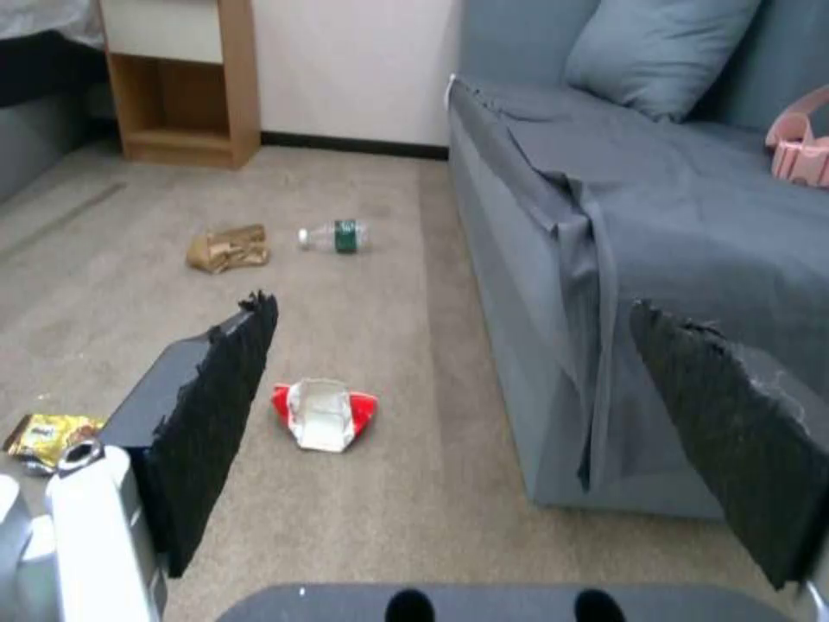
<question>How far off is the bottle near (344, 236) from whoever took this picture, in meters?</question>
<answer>1.075 m</answer>
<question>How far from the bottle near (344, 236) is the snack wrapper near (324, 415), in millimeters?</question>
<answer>532 mm</answer>
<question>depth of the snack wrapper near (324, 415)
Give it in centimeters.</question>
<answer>61.4 cm</answer>
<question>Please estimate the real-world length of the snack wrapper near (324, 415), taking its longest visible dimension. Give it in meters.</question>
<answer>0.138 m</answer>
